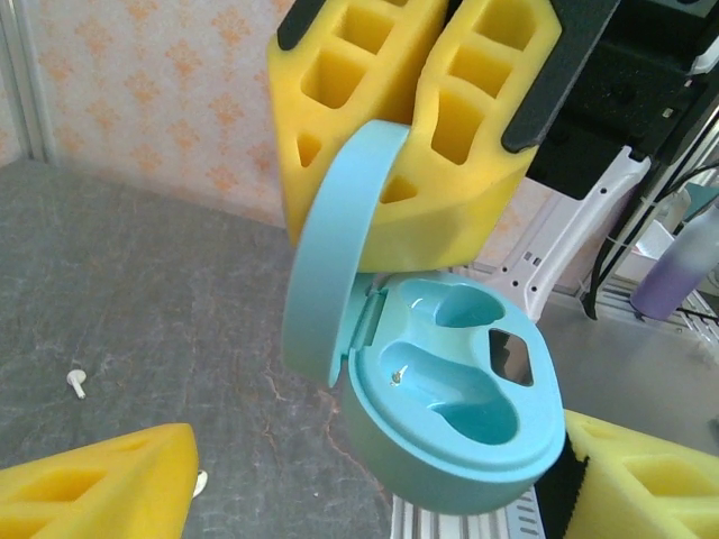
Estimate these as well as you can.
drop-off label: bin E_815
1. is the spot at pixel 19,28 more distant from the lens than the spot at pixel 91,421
yep
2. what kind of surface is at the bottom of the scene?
it's a dark grey surface with a mottled, stone-like look.
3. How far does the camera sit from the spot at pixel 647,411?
61.0cm
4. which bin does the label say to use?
the label says to use bin E_815.
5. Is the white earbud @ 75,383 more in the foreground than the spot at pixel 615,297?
yep
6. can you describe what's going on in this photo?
a yellow gripper is holding up a light blue earbud case with its lid open and its two slots empty. below it is a dark grey surface with small white earbuds lying on it, and more yellow gripper fingers poke in at the bottom corners. behind are a wall with an orange floral pattern and a purple and white bottle off to the right.
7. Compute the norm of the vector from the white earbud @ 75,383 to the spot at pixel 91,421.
4.5cm
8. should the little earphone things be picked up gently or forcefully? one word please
gently
